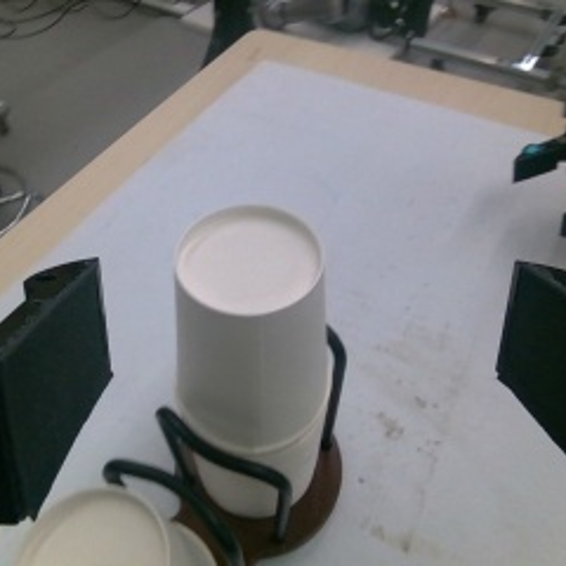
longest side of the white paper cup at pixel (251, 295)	10.4 cm
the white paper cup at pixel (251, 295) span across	5.6 cm
